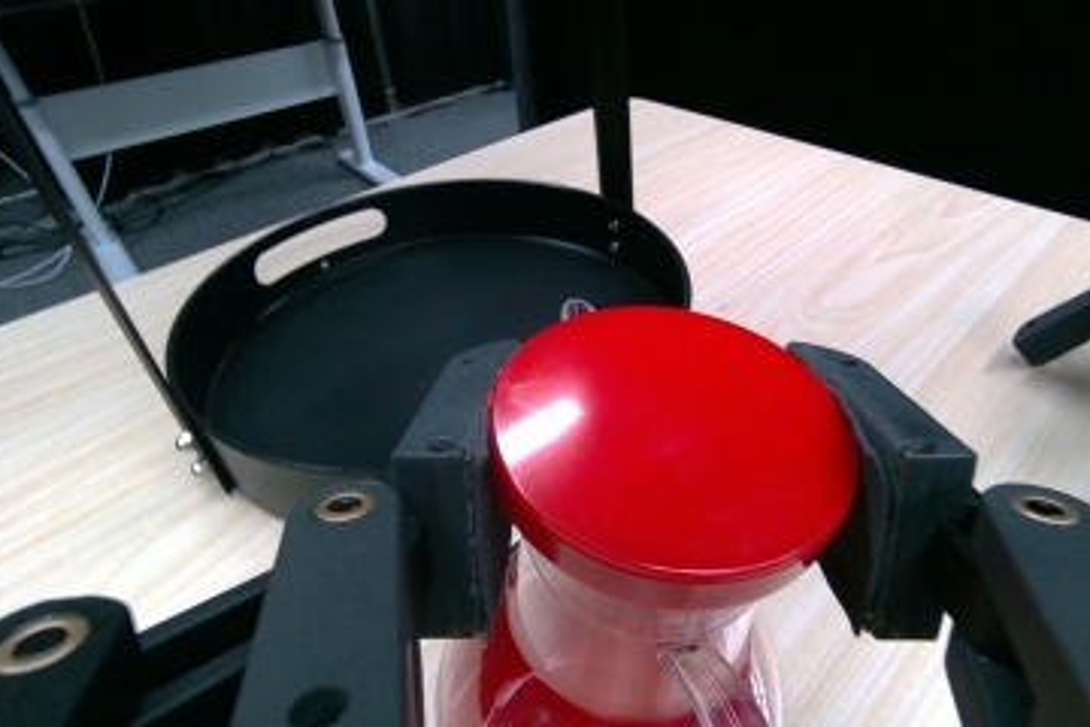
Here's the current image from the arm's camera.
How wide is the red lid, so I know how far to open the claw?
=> Looks like 1.7 inches.
